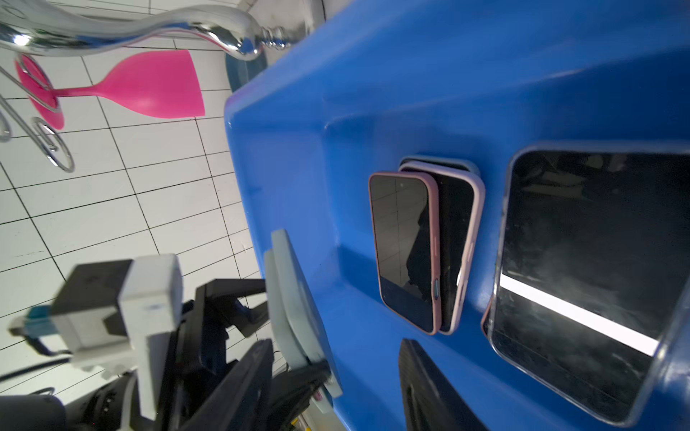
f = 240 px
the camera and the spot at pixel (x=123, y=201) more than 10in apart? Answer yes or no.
Yes.
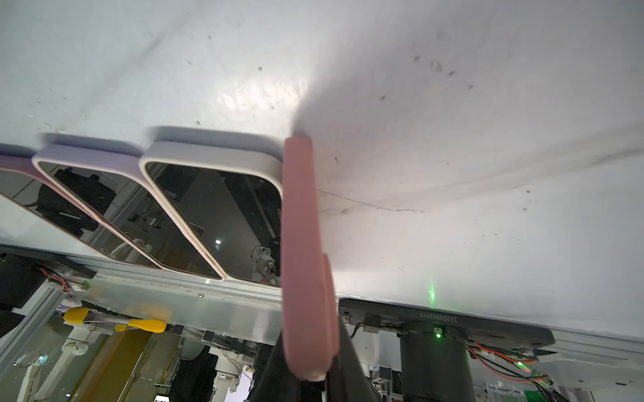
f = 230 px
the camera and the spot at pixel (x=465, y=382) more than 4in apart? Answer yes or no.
Yes.
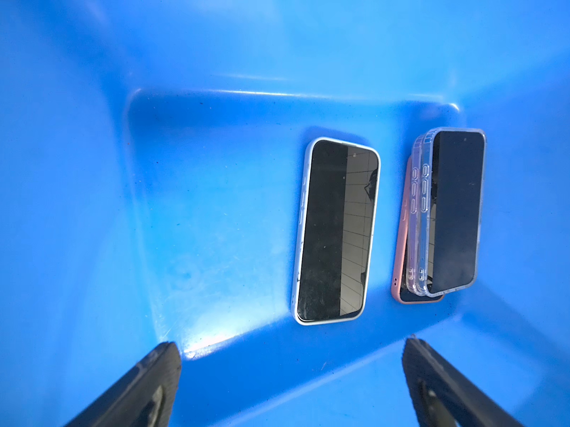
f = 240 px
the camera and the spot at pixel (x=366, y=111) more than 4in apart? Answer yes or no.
Yes.
